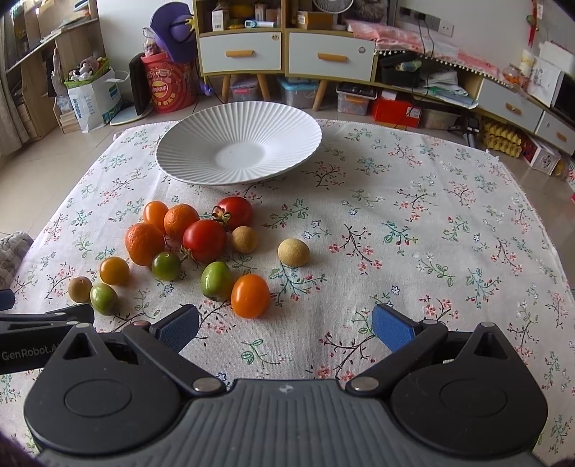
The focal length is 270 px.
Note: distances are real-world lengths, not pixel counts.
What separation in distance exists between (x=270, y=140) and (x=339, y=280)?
0.218 meters

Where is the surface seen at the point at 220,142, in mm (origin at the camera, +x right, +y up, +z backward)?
(-90, 142, -349)

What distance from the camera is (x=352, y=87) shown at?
40.59 inches

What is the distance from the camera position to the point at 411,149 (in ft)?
1.217

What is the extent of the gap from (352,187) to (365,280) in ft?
0.419

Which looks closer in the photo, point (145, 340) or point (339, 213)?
point (145, 340)

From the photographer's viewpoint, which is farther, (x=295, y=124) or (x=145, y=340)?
(x=295, y=124)

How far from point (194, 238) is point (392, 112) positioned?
1173 millimetres

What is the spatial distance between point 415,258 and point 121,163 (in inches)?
17.01

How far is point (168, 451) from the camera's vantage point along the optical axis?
3.1 centimetres

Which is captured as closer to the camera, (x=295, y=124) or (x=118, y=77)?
(x=295, y=124)

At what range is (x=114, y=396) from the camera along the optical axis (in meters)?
0.041

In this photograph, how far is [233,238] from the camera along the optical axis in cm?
23.6

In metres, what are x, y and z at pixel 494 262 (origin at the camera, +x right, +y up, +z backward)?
(0.241, -0.021, -0.238)

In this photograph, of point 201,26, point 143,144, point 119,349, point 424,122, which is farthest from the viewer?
point 424,122

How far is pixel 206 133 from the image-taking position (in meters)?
0.348

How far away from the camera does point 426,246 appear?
0.253m

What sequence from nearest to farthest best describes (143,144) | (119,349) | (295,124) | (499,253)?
1. (119,349)
2. (499,253)
3. (295,124)
4. (143,144)

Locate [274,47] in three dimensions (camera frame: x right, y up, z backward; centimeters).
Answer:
(-4.4, 81.2, -88.7)

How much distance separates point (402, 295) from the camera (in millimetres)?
222

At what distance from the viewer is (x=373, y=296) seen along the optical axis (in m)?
0.221

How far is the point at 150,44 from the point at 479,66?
1.584 meters

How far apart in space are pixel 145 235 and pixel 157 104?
1.304 m
